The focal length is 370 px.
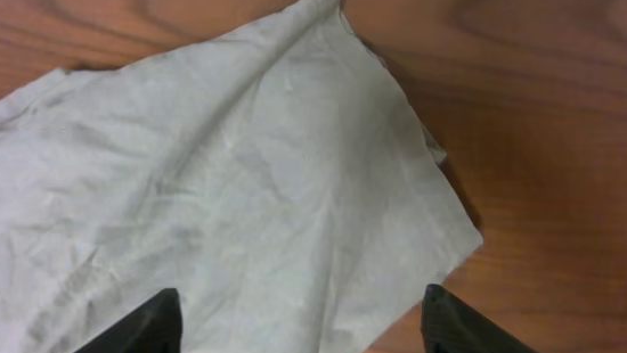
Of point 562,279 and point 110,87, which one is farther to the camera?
point 110,87

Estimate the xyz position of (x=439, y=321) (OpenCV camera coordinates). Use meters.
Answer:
(0.028, 0.033, 0.084)

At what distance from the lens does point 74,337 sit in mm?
248

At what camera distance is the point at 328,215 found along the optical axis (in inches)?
9.97

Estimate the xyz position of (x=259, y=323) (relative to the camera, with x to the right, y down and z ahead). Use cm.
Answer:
(-3.7, 9.9, 24.6)

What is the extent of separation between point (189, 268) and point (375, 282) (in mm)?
127

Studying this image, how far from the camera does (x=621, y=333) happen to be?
236 mm

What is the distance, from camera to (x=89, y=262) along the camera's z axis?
0.836ft

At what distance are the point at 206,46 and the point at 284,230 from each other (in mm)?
148

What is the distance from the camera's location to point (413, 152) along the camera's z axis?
0.256 metres

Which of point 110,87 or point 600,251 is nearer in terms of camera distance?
point 600,251

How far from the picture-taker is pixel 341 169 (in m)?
0.257

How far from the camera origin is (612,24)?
262mm

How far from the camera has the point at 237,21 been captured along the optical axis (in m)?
0.274

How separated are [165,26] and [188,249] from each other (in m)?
0.168

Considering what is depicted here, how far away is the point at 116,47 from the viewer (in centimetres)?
27.5

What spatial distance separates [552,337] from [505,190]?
0.097 metres

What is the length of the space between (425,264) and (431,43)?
154 mm

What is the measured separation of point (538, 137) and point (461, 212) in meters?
0.074

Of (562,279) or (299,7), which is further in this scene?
(299,7)

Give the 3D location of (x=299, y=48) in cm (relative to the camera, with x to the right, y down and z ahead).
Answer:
(-1.1, -9.3, 26.9)
